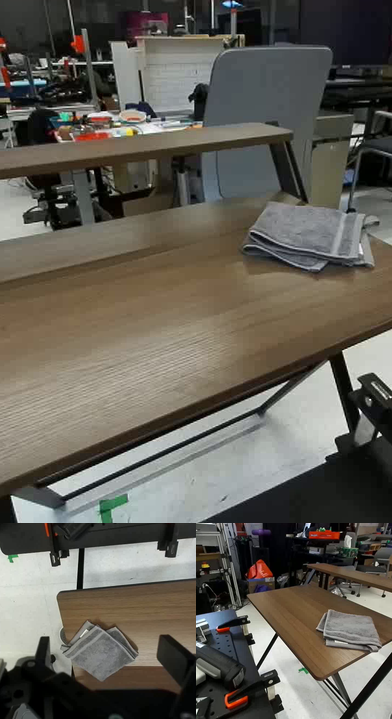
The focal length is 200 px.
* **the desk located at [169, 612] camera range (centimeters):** 57.3
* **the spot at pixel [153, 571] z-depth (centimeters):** 123.8
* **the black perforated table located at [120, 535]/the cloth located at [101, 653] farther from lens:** cloth
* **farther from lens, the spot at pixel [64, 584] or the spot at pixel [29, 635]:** spot at pixel [29, 635]
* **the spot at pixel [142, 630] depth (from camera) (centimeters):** 61.4
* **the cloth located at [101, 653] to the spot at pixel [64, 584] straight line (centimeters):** 78.1
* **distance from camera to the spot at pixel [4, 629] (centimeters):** 158.3
